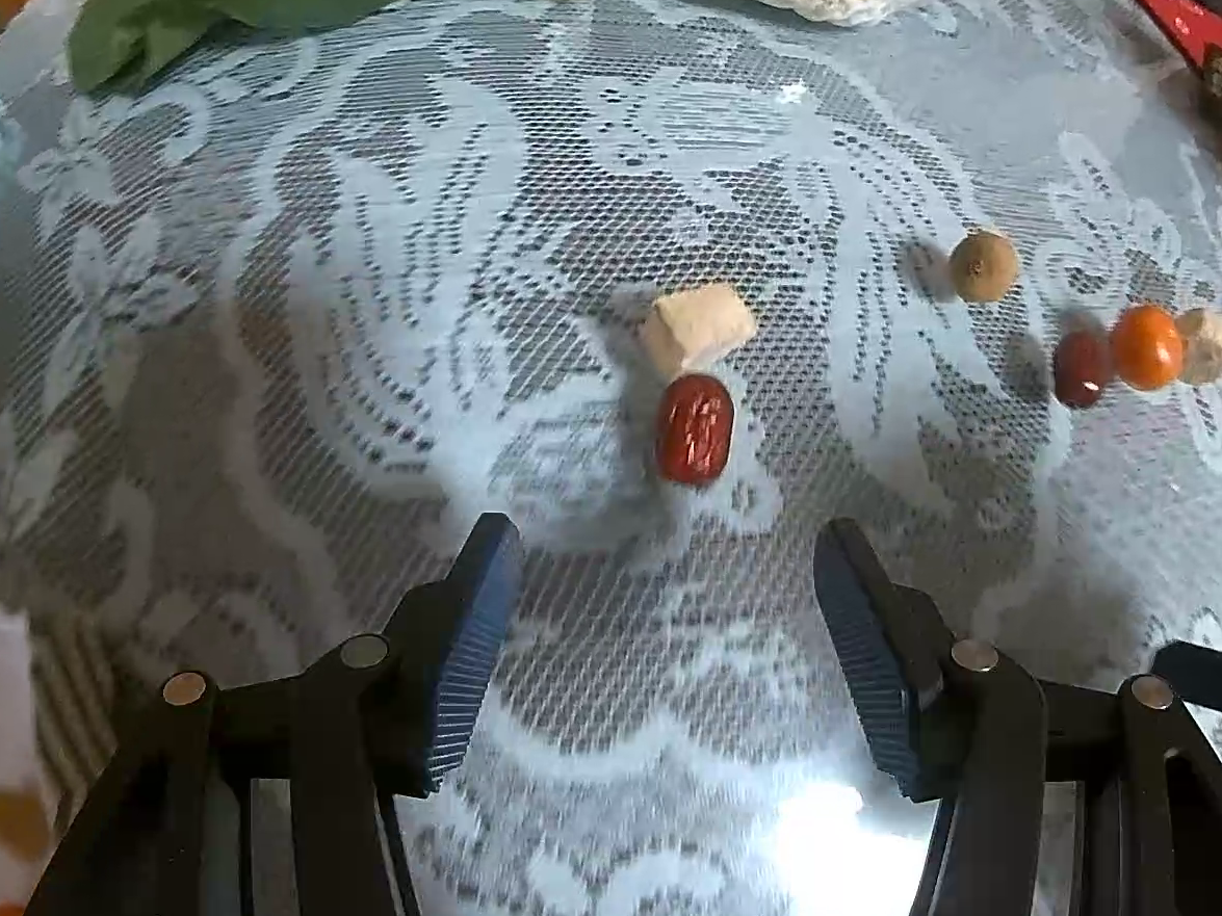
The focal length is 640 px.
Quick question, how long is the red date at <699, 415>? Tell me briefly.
2.7 centimetres.
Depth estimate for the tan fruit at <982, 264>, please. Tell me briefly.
Somewhere near 19.6 centimetres.
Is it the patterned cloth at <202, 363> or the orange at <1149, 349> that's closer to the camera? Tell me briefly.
The patterned cloth, I think.
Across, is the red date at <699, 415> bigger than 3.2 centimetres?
No
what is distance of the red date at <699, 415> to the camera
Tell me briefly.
Estimated at 15.5 centimetres.
